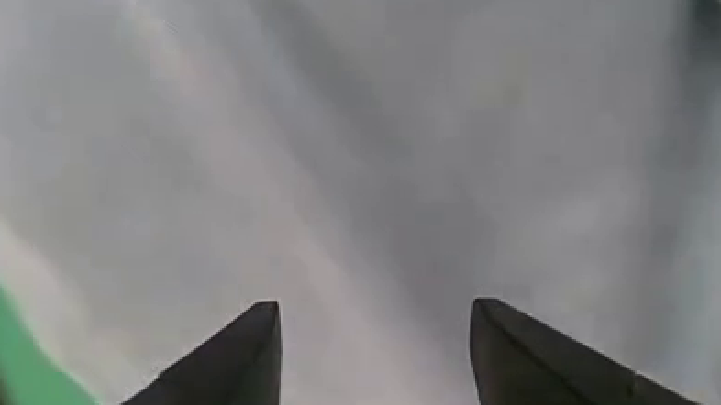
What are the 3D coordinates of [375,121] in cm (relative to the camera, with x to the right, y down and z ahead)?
(0.4, -2.3, 17.7)

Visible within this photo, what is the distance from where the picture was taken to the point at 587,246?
0.618 ft

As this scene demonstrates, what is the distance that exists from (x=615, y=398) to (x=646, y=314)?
0.141 metres

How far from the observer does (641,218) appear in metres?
0.185

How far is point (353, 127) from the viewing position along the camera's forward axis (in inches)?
7.03

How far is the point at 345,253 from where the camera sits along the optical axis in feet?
0.640

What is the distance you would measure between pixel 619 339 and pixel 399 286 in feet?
0.244

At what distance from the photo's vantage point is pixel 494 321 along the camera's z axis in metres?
0.098

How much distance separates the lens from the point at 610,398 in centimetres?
7.1

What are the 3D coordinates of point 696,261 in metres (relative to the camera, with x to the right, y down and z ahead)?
(0.103, 0.018, 0.189)

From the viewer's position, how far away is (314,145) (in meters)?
0.182

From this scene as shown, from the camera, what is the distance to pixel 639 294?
0.637 ft

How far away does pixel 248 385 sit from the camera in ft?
0.245

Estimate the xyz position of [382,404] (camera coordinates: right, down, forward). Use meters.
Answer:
(0.008, 0.073, 0.214)
